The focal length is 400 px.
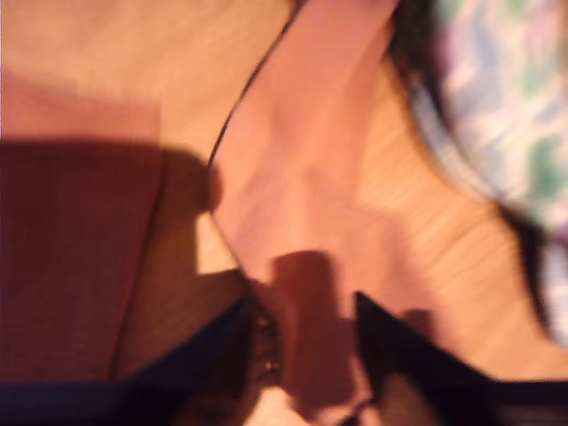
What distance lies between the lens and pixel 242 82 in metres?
0.18

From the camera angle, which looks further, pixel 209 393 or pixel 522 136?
pixel 522 136

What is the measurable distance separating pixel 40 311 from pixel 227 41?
134 millimetres

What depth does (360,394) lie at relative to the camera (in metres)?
0.15

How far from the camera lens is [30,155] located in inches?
5.78

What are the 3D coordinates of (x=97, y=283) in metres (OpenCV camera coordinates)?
(-0.069, 0.023, 0.144)

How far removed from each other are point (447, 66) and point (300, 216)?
9.6cm

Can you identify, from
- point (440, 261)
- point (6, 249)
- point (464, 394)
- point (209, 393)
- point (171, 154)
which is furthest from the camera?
point (440, 261)

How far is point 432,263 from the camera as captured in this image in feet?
0.64

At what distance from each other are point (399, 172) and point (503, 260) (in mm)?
72

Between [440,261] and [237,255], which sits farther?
[440,261]

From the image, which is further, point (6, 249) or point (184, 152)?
point (184, 152)

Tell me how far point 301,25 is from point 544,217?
0.492 ft

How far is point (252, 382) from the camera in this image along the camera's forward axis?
0.15 m

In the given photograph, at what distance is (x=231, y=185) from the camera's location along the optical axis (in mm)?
166

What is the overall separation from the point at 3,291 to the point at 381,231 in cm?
15.0

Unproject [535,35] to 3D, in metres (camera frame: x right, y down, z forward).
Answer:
(0.109, -0.080, 0.178)

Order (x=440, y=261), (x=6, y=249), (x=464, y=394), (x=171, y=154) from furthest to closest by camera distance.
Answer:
1. (x=440, y=261)
2. (x=171, y=154)
3. (x=6, y=249)
4. (x=464, y=394)

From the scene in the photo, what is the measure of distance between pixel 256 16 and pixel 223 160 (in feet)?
0.25

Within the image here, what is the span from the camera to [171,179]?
0.16 metres

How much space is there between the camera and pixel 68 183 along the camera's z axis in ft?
0.49

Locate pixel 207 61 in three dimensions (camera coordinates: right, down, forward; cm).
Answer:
(-3.7, -6.9, 17.8)

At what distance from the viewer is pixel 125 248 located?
0.493 feet
